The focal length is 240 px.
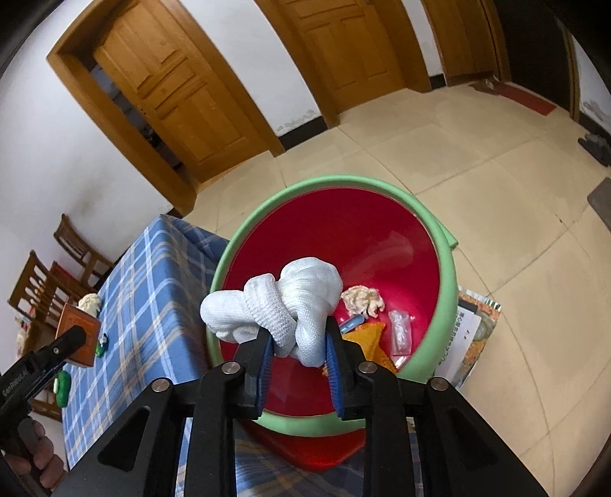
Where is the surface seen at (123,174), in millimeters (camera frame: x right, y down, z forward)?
(-1357, -669, 1345)

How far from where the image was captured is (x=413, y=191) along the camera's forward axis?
0.867 meters

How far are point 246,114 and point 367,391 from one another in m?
1.858

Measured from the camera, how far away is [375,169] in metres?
1.047

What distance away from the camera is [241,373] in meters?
0.072

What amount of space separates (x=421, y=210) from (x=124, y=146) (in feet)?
6.138

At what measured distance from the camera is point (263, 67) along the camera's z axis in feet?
3.590

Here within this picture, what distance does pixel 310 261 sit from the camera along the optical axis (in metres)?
0.131

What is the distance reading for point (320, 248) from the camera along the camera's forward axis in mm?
323

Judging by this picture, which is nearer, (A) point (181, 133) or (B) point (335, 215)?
(B) point (335, 215)

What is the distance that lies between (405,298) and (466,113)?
150.1cm

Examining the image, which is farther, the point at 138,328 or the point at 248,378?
the point at 138,328

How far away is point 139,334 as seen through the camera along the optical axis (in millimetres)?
214

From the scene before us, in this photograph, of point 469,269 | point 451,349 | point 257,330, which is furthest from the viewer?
point 469,269

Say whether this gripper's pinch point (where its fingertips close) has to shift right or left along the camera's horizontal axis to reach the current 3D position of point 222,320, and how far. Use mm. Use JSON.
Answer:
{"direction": "left", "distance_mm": 42}

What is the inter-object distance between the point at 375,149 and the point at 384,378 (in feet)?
4.298

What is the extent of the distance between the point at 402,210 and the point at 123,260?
50.1cm

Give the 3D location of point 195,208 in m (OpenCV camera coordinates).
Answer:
(-0.853, -0.424, 1.751)

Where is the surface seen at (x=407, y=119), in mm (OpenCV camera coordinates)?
(686, -908, 1194)

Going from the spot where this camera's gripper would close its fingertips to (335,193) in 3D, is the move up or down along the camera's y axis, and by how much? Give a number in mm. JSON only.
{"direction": "up", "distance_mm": 110}

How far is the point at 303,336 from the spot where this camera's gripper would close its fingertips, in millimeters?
26

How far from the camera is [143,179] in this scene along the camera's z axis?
4.742ft

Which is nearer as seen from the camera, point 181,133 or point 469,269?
point 469,269

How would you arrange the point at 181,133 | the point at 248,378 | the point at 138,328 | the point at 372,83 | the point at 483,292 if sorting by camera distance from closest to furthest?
the point at 248,378 → the point at 138,328 → the point at 483,292 → the point at 372,83 → the point at 181,133

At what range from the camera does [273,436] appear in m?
0.168

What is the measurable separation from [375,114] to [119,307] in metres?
1.763

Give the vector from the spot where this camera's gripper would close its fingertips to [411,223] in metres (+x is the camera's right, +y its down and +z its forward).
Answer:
(0.099, -0.070, 0.064)
